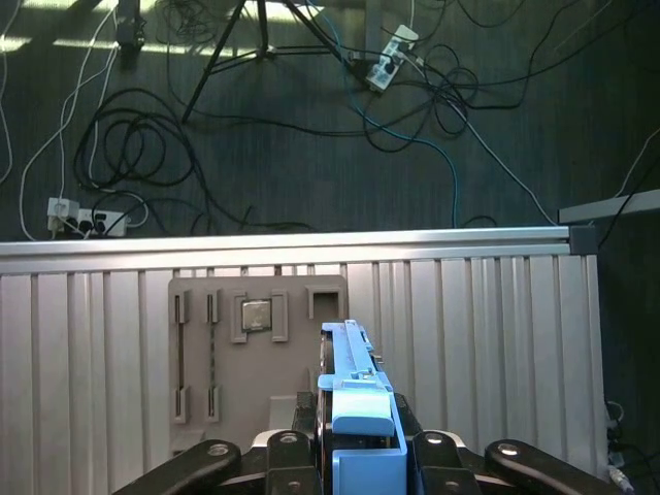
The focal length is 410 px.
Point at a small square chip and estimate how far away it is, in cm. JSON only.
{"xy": [256, 316], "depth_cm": 47.1}
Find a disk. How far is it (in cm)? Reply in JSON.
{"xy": [355, 376], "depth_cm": 13.3}
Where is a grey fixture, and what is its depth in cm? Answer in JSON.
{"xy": [202, 340], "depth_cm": 46.7}
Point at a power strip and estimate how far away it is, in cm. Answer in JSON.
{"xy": [87, 219], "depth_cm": 123.4}
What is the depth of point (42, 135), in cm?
128.3
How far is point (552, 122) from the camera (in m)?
1.462
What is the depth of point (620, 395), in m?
1.437
